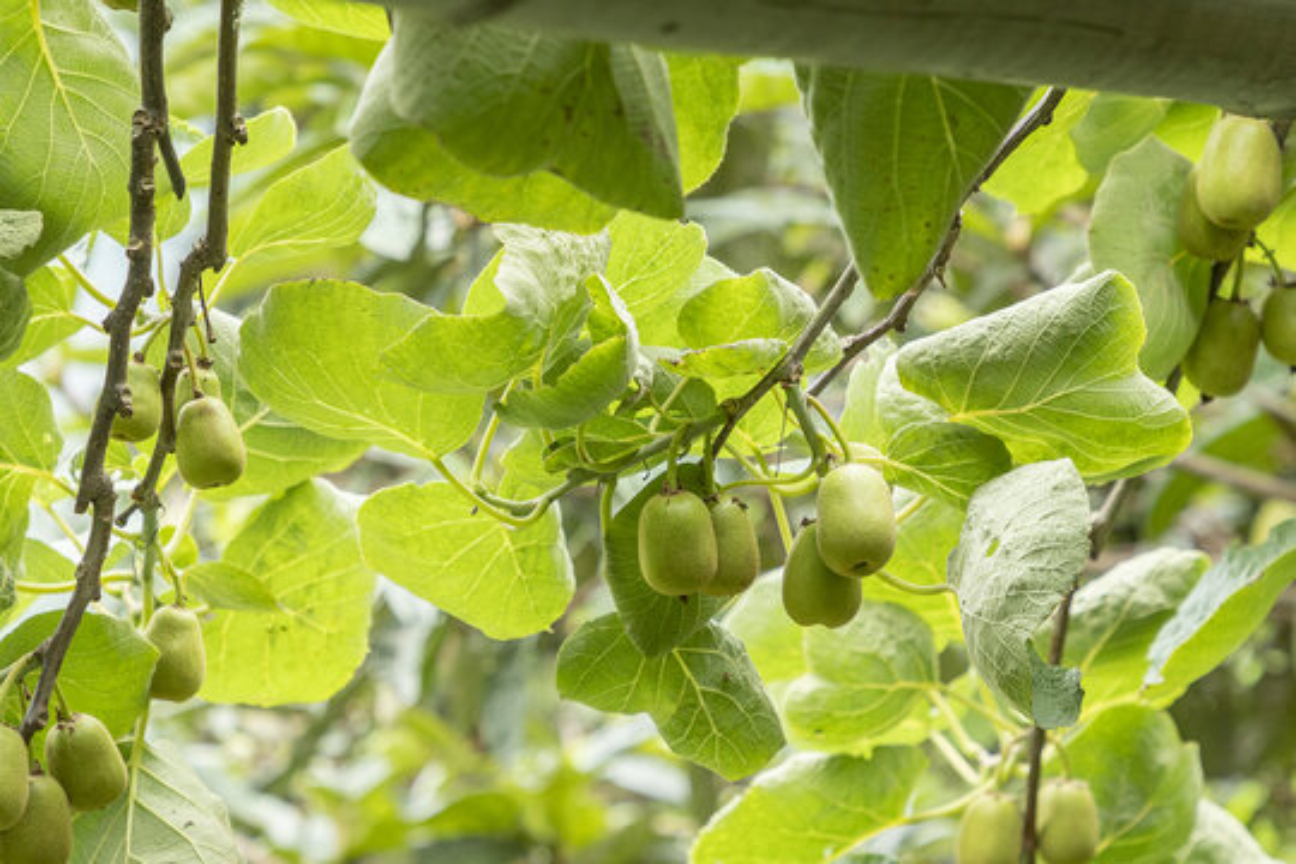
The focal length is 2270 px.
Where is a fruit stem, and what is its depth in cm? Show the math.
Pixel: (807, 426)
Edges: (790, 385), (824, 474)
Span in pixels = √((824 − 790)² + (474 − 385)²) = 95 px
Physical span ≈ 5.0 cm
Distance = focal length × physical span ÷ span in pixels = 2270 × 5.0 ÷ 95 = 119.5 cm
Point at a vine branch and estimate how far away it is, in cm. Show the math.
Pixel: (946, 243)
Edges: (817, 394), (1059, 87)
Span in pixels = √((1059 − 817)² + (394 − 87)²) = 391 px
Physical span ≈ 23.1 cm
Distance = focal length × physical span ÷ span in pixels = 2270 × 23.1 ÷ 391 = 134.1 cm
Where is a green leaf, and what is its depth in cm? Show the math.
Pixel: (1057, 380)
Edges: (906, 346), (1186, 414)
Span in pixels = √((1186 − 906)² + (414 − 346)²) = 288 px
Physical span ≈ 16.0 cm
Distance = focal length × physical span ÷ span in pixels = 2270 × 16.0 ÷ 288 = 126.1 cm
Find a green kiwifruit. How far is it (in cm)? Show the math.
Pixel: (855, 519)
Edges: (850, 464), (860, 574)
Span in pixels = √((860 − 850)² + (574 − 464)²) = 110 px
Physical span ≈ 5.6 cm
Distance = focal length × physical span ÷ span in pixels = 2270 × 5.6 ÷ 110 = 115.6 cm
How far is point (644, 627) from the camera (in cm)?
123.9
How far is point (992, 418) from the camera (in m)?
1.278
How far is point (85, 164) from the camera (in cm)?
126.4
